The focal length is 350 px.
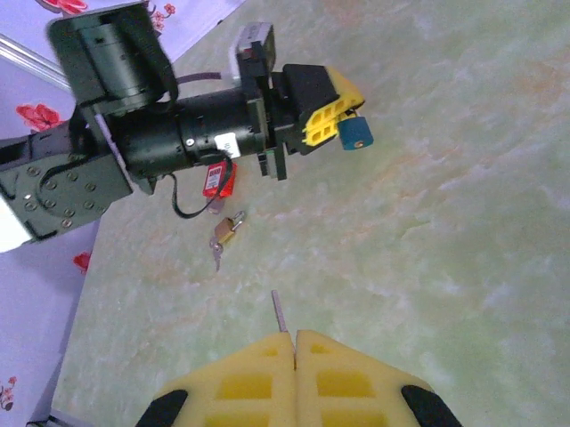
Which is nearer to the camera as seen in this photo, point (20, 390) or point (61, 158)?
point (61, 158)

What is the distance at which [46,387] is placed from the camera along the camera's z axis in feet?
2.272

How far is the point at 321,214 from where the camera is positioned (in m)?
0.345

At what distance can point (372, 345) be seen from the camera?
0.269m

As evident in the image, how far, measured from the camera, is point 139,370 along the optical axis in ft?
1.533

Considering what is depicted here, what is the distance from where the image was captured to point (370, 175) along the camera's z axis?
0.322 meters

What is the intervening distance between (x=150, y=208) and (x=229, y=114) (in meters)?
0.393

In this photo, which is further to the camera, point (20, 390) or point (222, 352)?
point (20, 390)

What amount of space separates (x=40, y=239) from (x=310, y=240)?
222 mm

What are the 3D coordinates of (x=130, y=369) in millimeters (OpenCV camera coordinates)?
(-221, 219, 483)

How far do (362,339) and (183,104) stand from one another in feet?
0.769

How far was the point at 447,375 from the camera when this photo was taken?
9.00 inches

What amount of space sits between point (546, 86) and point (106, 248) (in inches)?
28.03

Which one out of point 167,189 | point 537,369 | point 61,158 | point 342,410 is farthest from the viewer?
point 167,189

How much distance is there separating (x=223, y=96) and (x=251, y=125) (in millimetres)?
33

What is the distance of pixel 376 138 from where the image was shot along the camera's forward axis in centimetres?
33.1

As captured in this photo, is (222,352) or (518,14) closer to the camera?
(518,14)

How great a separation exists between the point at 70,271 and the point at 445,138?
0.806 meters

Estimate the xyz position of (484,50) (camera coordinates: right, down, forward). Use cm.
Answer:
(16.4, -13.7, 28.5)

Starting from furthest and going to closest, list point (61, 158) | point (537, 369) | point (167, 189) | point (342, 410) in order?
point (167, 189)
point (61, 158)
point (537, 369)
point (342, 410)

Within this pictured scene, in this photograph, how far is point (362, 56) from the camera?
37.8cm

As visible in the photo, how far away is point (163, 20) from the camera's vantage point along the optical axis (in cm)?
67.4

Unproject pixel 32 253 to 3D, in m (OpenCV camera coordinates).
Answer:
(-0.535, 0.082, 0.720)
